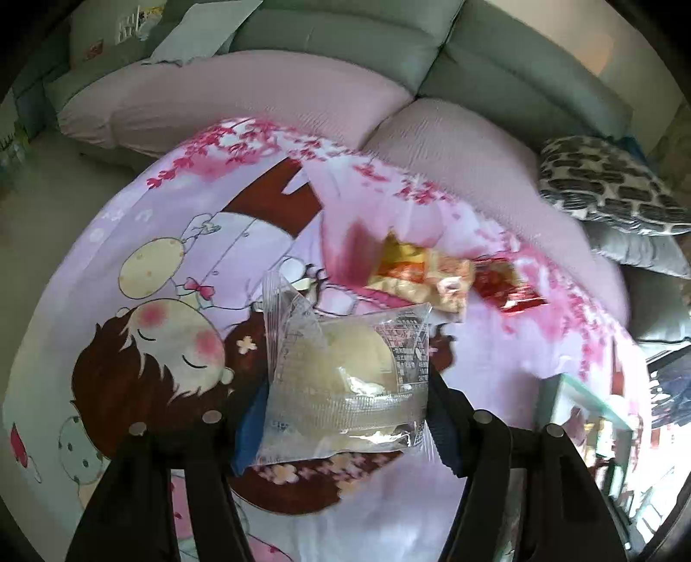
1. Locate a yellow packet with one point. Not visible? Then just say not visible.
(415, 277)
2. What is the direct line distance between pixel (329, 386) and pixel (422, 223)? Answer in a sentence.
They're about 0.245 m apart.
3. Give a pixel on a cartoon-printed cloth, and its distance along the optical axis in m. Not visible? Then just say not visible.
(164, 268), 0.187 m
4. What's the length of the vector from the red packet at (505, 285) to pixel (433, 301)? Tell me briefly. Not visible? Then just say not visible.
0.078 m
